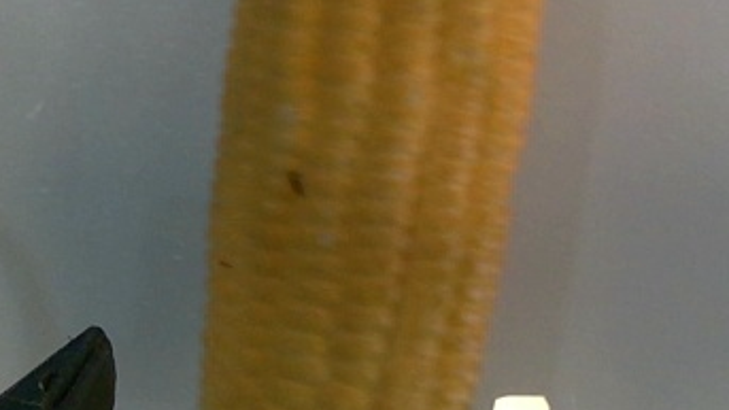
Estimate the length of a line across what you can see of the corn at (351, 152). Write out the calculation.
Physical span ≈ 4.5 cm
Endpoints: (221, 135), (512, 174)
Apparent span = √((512 − 221)² + (174 − 135)²) = 294 px
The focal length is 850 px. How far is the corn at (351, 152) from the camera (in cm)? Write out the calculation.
Distance from the camera = focal length × physical span / apparent span = 850 × 4.5 / 294 = 13.0 cm
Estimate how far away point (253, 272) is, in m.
0.123
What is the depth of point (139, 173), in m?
0.171
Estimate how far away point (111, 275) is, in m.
0.171
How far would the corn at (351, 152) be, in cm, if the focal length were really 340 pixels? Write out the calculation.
Distance from the camera = focal length × physical span / apparent span = 340 × 4.5 / 294 = 5.2 cm
